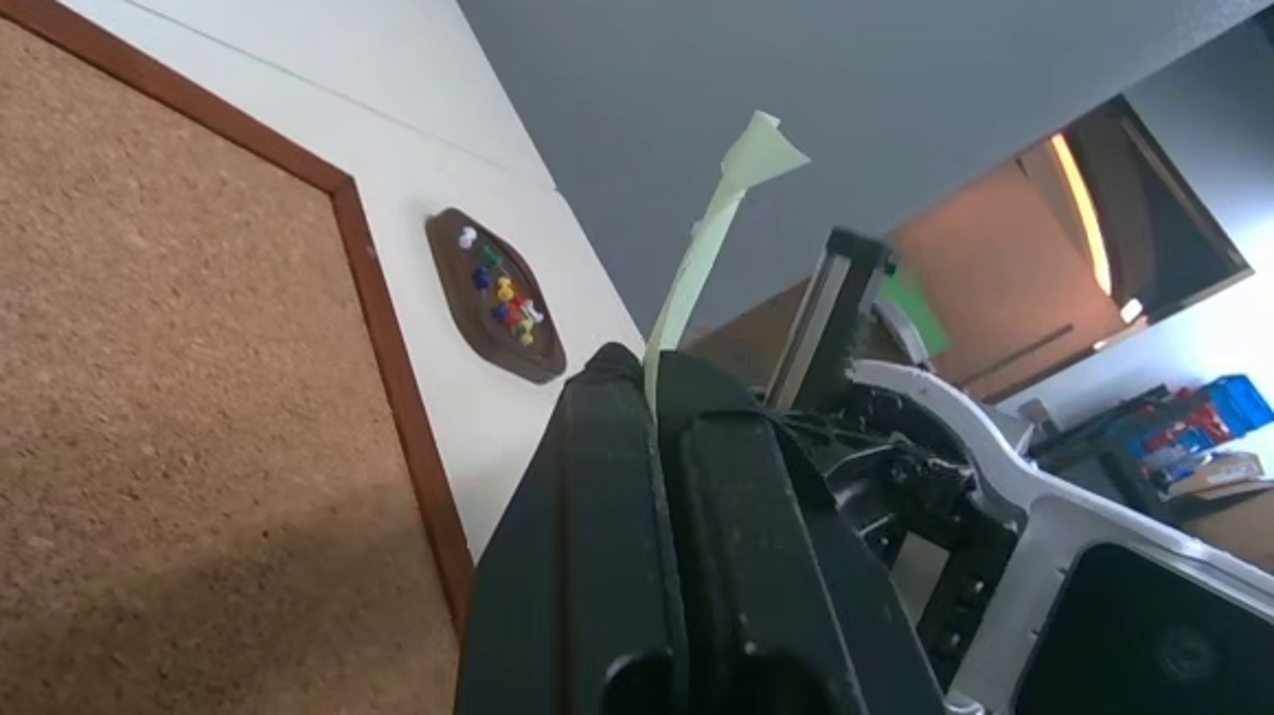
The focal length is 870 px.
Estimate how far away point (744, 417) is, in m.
0.076
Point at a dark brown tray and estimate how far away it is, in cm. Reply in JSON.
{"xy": [472, 303], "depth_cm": 39.1}
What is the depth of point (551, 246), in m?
0.634
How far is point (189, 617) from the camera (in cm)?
17.5
